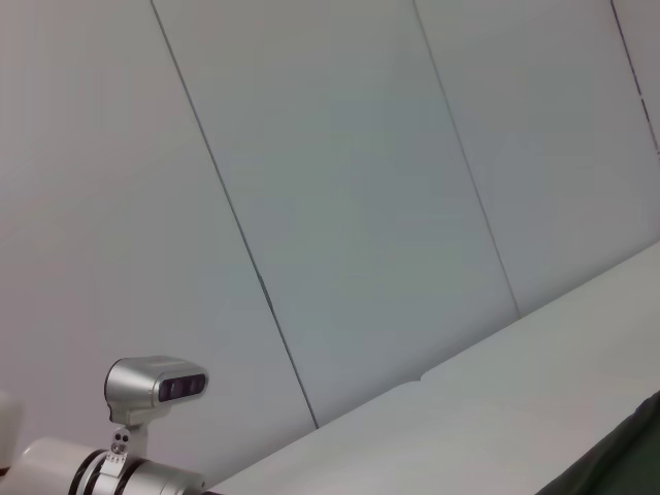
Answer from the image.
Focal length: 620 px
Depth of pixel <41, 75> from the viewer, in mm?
763
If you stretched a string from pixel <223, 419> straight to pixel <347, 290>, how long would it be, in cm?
25.0
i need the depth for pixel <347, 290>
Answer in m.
0.921
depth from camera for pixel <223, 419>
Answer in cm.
84.9
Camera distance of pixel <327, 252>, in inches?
35.8
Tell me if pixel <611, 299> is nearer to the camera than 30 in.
no
